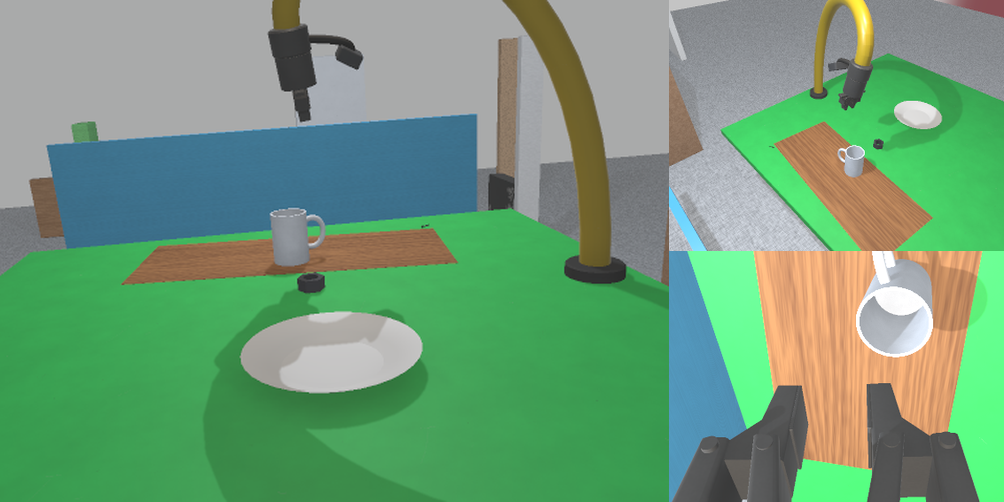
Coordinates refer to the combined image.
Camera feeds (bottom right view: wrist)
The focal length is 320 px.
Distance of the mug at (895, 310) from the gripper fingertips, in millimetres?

roughly 264 millimetres

